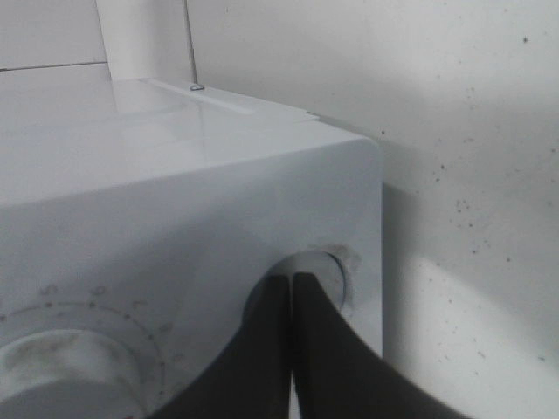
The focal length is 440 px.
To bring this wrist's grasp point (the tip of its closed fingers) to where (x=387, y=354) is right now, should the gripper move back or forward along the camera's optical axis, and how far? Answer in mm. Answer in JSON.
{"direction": "forward", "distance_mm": 43}

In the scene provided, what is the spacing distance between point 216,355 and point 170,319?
0.65 inches

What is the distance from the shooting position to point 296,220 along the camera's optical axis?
112 mm

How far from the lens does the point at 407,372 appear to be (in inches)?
6.05

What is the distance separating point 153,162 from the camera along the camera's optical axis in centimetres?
10.6

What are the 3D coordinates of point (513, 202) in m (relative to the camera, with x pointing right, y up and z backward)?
(0.055, -0.002, -0.104)

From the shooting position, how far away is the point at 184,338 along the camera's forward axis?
0.103m

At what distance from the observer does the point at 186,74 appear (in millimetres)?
337

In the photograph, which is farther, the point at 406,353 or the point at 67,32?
the point at 67,32

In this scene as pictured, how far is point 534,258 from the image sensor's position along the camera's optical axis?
0.335ft

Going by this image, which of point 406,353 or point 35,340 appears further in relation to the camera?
point 406,353

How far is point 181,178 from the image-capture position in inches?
3.79

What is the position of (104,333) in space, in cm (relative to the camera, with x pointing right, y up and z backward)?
(-3.8, -3.0, -9.4)

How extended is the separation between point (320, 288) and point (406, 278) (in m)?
0.049

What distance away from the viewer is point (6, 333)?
8.7cm

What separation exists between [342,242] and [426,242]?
31 millimetres

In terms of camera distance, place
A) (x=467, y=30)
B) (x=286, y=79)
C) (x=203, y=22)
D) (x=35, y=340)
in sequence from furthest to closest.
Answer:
(x=203, y=22) → (x=286, y=79) → (x=467, y=30) → (x=35, y=340)

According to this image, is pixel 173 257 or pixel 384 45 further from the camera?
pixel 384 45

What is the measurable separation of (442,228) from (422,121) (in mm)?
31

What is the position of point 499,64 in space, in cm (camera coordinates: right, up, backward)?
(5.0, 3.0, -10.2)

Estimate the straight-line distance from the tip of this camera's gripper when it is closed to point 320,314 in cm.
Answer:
2.7

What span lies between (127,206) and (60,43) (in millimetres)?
766

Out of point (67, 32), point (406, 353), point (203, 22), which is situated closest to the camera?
point (406, 353)

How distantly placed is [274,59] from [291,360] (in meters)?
0.149

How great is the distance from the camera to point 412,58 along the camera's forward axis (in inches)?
4.93

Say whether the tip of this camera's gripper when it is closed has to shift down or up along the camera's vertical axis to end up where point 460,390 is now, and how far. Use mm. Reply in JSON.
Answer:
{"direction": "down", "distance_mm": 28}

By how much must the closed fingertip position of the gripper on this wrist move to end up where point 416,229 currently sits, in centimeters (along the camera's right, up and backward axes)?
(4.2, 2.0, -1.6)
